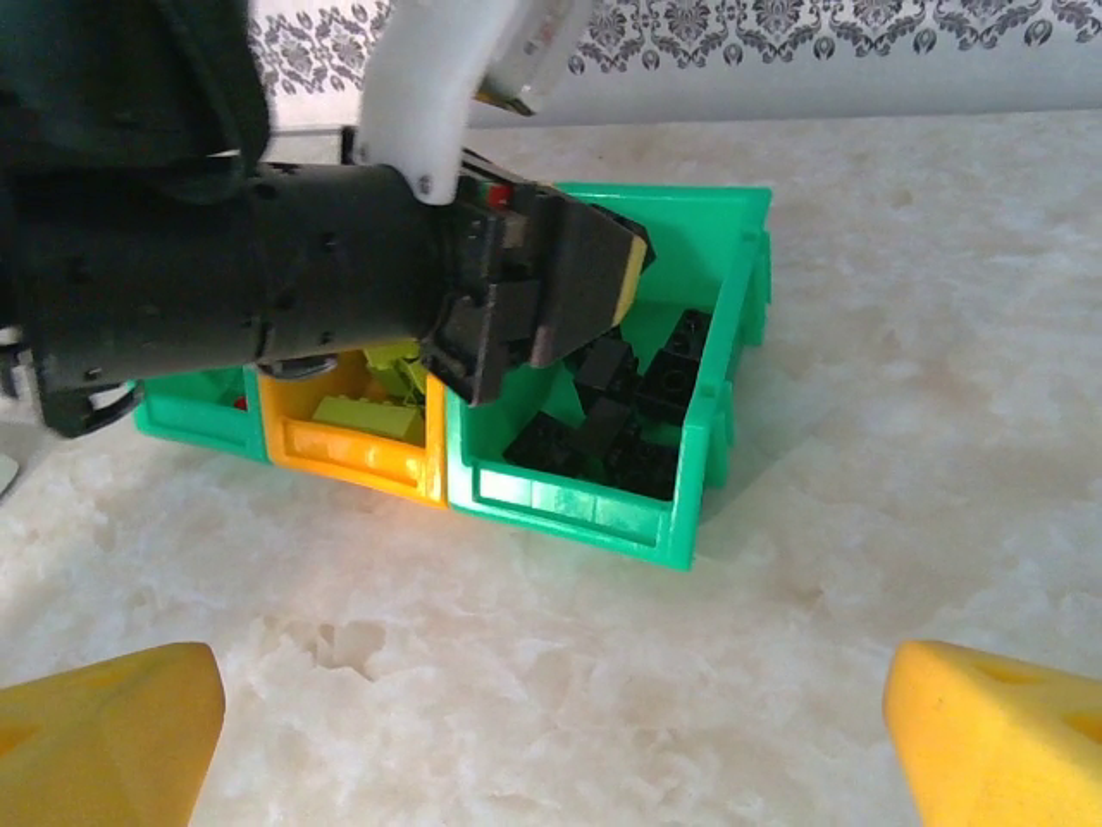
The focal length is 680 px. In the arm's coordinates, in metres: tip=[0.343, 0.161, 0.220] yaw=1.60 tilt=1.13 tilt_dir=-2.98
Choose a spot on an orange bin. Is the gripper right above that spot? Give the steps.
Orange bin: at (381, 464)
Spot straight below the gripper: below the picture
Gap right in the picture ≈ -0.136 m
Gap up in the picture ≈ 0.166 m
Picture right, in the arm's axes = (cos(yaw), sin(yaw)) = (cos(1.60), sin(1.60)) = (-0.029, 1.000)
Picture up, in the arm's axes = (-sin(yaw), cos(yaw)) = (-1.000, -0.029)
Move = gap right × picture right + gap up × picture up = -0.136 × (-0.029, 1.000) + 0.166 × (-1.000, -0.029) = (-0.162, -0.141) m
Goal = tip + move = (0.343, 0.161) + (-0.162, -0.141) = (0.181, 0.020) m
Distance to move = √((-0.162)² + (-0.141)²) = 0.215 m
Lined up (within 0.02 m)? 0.215 ≥ 0.02, so no
